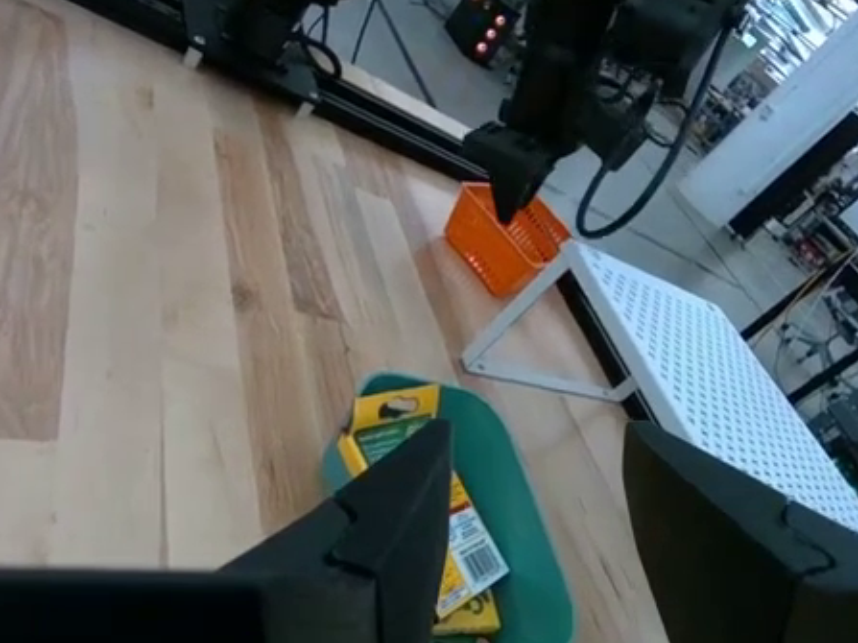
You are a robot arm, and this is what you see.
Prompt: According to the camera on the gripper, do we move up or down to point at the yellow-and-green crayon boxes at x=473, y=549?
Response: Down

Prompt: Tell me the sideways distance I'd have to cover to line up with the yellow-and-green crayon boxes at x=473, y=549.
Response: 15 millimeters to the left

Prompt: How far should I advance the hand so its fingertips are level with the yellow-and-green crayon boxes at x=473, y=549?
Response: 173 millimeters

